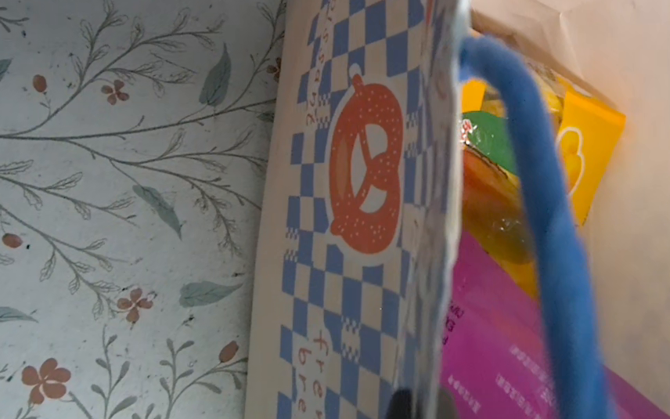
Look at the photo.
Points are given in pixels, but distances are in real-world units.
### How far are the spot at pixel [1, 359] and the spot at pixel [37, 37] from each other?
15 cm.

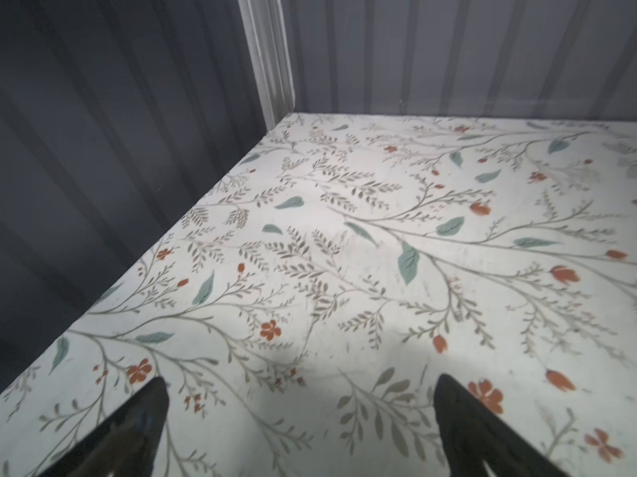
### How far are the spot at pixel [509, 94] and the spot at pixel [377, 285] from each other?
35 cm.

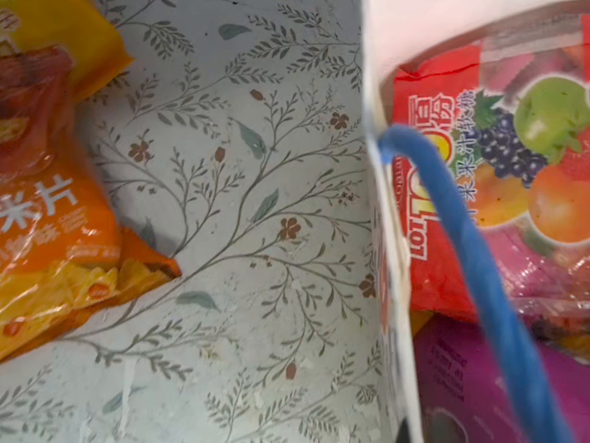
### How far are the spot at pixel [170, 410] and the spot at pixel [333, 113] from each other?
22 cm.

